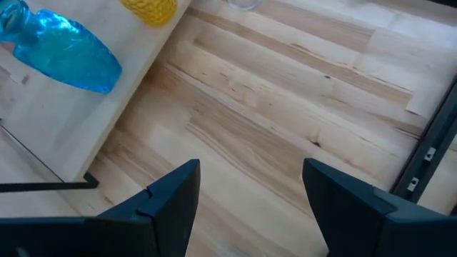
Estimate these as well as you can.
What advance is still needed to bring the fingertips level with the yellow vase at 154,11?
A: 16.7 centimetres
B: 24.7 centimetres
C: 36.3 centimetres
B
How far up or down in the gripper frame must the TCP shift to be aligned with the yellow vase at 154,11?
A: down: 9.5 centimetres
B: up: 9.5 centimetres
B
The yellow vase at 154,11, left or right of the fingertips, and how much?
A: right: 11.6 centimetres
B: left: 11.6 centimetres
B
